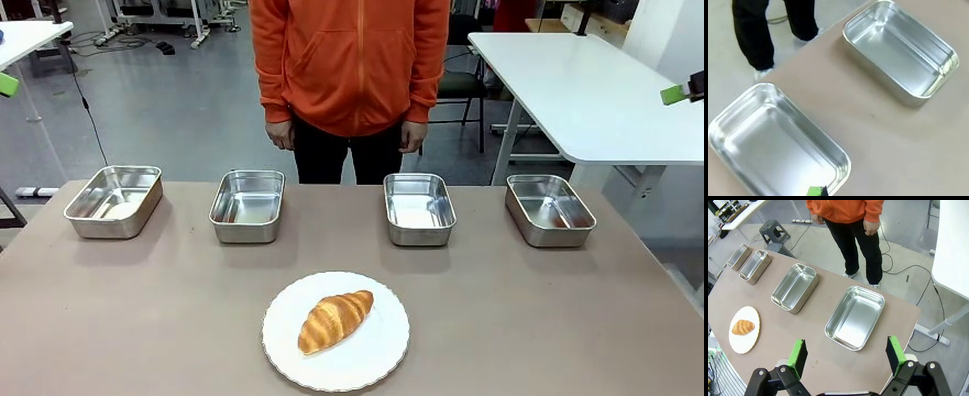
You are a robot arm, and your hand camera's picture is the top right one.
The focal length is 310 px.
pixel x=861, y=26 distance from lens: 21.1 in
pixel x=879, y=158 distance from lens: 18.2 in
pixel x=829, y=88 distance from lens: 19.8 in
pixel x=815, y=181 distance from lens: 17.2 in
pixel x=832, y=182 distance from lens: 16.9 in
